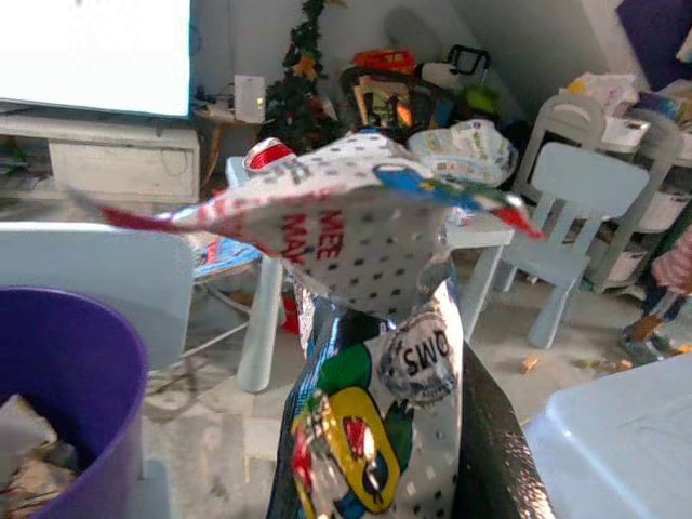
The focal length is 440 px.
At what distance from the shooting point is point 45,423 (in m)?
0.509

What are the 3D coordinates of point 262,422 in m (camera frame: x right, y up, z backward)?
(-0.218, -0.421, -1.107)

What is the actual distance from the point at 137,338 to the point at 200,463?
681mm

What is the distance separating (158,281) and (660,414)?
515mm

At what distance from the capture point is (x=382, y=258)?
2.85 inches

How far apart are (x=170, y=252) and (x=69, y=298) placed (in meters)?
0.118

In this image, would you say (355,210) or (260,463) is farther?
(260,463)

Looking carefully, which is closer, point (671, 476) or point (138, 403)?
point (671, 476)

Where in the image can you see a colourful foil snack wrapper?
(373, 325)

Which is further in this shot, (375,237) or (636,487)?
(636,487)

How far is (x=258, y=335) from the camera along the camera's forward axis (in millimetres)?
1093

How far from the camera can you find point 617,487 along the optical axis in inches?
7.57

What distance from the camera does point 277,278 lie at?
1023 millimetres

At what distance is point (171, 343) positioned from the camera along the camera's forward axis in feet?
1.922

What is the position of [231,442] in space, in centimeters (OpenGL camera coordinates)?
(-27.7, -44.5, -104.0)

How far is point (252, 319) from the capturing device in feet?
3.547

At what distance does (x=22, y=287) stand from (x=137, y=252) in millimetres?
118

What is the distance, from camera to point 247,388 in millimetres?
1174
